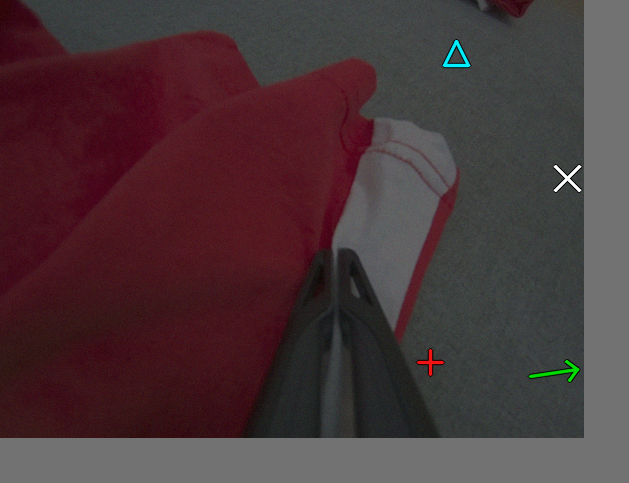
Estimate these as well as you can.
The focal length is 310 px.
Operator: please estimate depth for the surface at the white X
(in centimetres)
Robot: About 14.1 cm from the camera.
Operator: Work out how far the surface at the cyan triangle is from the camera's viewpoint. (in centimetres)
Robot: 17.9 cm.
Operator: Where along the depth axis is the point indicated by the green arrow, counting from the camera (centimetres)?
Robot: 9.7 cm, roughly.
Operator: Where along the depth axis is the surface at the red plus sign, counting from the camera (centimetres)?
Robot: Roughly 8.6 cm from the viewpoint.
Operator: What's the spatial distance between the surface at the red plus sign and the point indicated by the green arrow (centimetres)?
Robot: They're about 6.3 cm apart.
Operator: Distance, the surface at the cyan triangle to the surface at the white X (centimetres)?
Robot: About 10.0 cm, straight-line.
